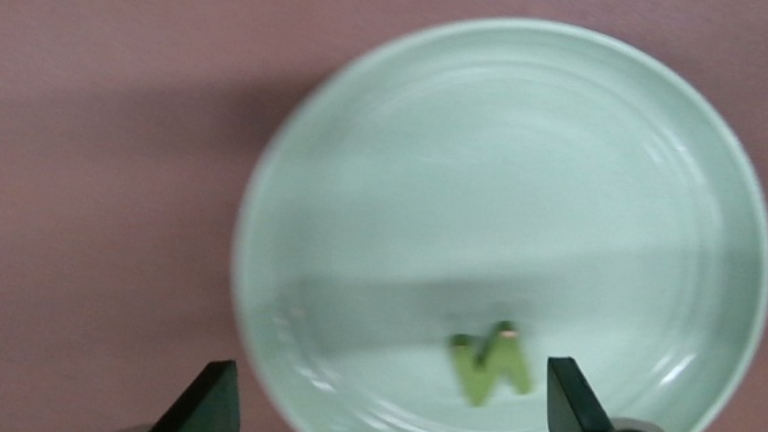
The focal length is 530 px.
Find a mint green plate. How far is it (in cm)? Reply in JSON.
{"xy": [492, 171], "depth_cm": 20.9}
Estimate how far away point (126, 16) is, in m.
0.203
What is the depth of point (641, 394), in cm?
22.0
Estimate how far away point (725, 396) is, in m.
0.200
